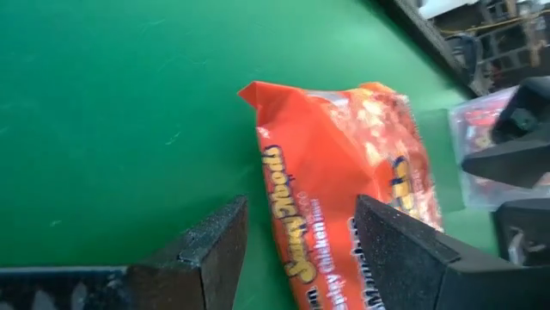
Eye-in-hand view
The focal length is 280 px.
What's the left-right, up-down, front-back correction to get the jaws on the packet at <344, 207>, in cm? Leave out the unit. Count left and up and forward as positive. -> [-1.6, 0.0, 0.0]
